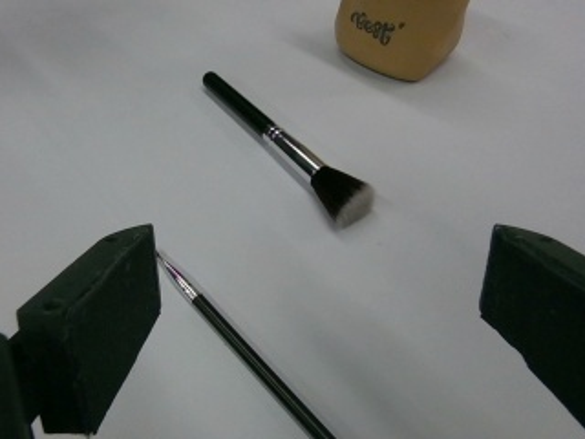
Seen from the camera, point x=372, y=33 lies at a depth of 251 mm.
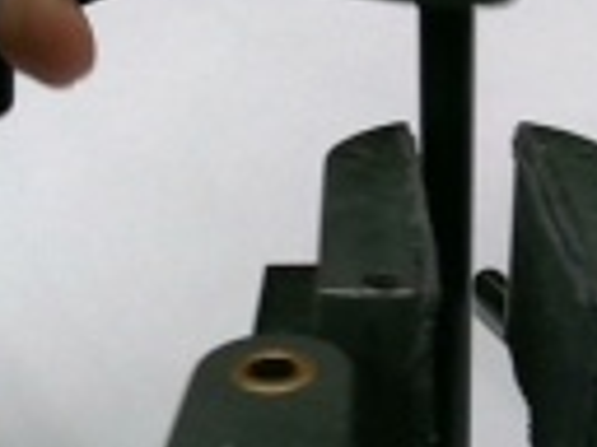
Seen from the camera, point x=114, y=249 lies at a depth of 362 mm.
